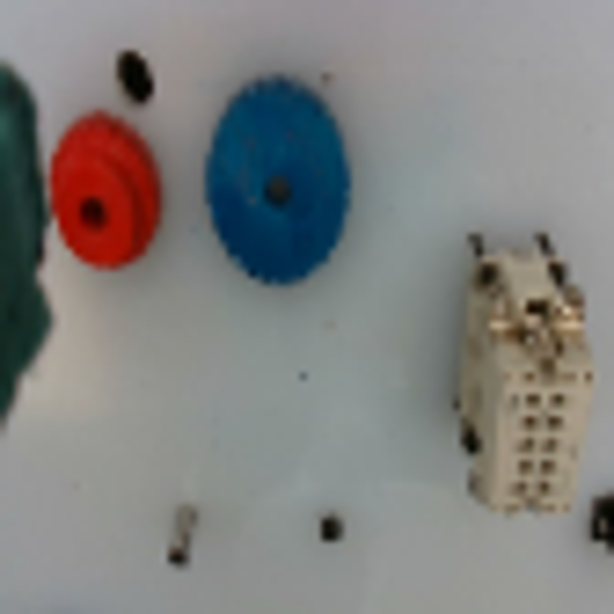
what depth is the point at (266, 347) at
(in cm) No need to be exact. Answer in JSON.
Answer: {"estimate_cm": 30}
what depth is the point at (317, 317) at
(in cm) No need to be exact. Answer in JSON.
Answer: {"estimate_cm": 29}
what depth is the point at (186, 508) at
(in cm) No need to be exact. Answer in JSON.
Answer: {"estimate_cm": 35}
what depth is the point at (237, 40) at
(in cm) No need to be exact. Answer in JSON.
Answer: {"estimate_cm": 25}
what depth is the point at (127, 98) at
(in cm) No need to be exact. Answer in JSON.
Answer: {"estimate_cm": 27}
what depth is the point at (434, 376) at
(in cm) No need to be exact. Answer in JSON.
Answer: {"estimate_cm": 29}
